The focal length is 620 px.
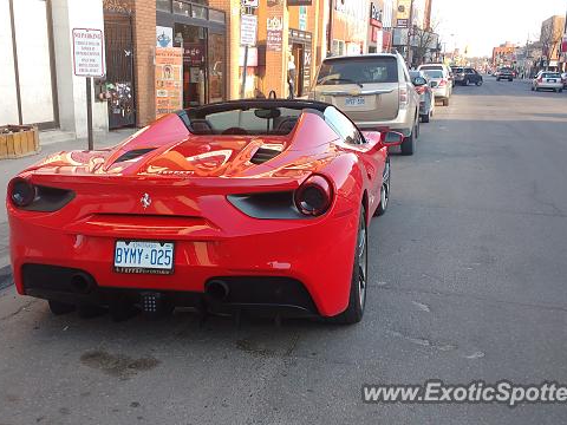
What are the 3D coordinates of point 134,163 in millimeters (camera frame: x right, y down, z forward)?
(-883, -290, 3631)

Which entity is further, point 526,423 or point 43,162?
point 43,162

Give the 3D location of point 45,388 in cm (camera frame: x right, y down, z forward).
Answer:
(-124, 92, 319)

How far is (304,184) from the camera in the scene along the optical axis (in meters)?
3.24

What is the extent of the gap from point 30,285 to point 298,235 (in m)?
1.61

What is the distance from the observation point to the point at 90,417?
2927 millimetres

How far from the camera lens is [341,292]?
3.51m

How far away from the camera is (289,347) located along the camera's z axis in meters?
3.69

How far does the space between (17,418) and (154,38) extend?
41.9ft

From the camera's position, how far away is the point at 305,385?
3.26 meters

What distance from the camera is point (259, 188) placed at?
10.5 ft

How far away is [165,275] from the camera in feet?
10.6

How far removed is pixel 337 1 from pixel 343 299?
1320 inches

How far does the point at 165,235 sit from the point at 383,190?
4.22m

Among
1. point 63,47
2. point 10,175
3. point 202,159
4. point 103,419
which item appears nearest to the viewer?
point 103,419

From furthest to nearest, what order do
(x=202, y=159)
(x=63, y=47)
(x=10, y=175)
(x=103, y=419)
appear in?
1. (x=63, y=47)
2. (x=10, y=175)
3. (x=202, y=159)
4. (x=103, y=419)

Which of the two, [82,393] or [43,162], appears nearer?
[82,393]

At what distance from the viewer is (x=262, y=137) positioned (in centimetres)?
433

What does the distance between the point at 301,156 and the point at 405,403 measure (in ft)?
5.05

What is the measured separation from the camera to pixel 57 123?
40.4ft

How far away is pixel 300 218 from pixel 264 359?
2.92 ft

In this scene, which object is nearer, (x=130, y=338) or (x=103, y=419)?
(x=103, y=419)

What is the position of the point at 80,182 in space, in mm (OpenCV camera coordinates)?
(-1105, -164, 3345)
